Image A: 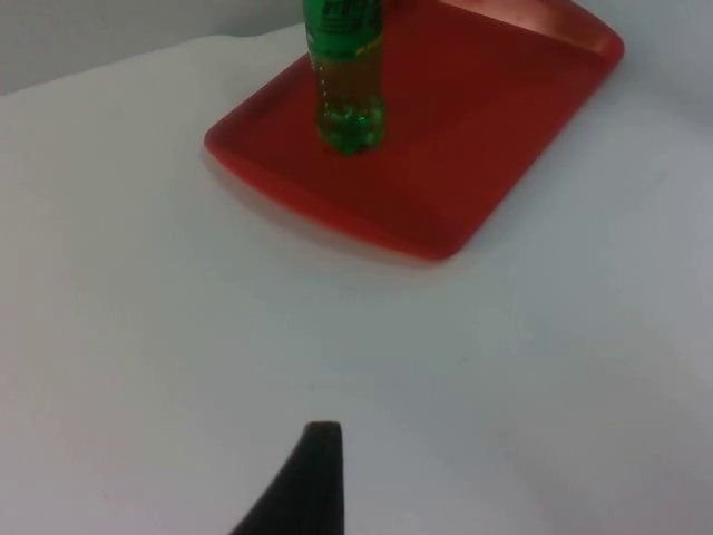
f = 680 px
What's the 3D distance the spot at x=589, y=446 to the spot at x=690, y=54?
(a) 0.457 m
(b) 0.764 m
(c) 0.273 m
a
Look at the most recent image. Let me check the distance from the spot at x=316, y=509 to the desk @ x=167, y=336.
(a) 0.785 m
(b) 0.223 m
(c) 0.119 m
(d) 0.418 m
d
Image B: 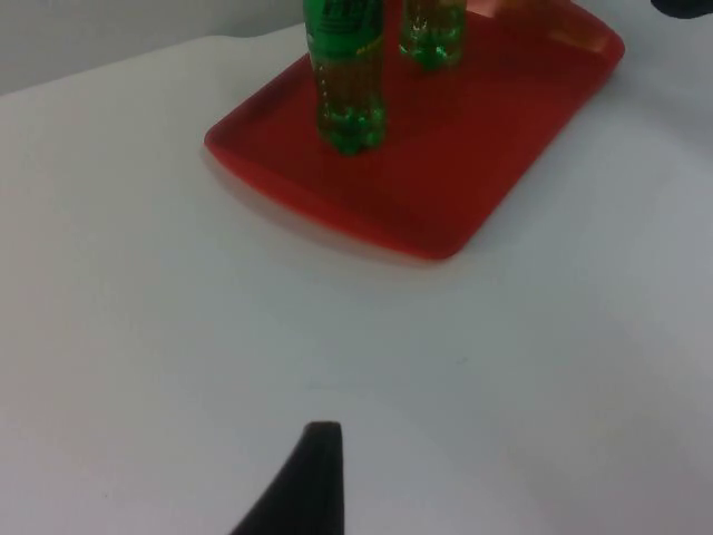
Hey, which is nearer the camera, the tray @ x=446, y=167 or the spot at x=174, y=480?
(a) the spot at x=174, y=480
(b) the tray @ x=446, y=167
a
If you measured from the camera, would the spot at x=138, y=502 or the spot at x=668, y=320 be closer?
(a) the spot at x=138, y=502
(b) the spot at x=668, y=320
a
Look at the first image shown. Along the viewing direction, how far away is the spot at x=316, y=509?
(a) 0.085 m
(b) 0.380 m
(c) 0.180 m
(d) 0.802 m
a
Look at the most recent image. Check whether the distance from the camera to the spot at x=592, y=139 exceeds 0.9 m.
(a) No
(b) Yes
a
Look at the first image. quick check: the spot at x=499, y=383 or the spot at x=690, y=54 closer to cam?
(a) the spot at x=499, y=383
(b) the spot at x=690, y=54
a
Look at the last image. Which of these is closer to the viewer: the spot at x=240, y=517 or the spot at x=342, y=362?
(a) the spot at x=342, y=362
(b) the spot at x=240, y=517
b
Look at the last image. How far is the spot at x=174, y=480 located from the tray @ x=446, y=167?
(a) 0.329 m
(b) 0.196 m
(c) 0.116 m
a
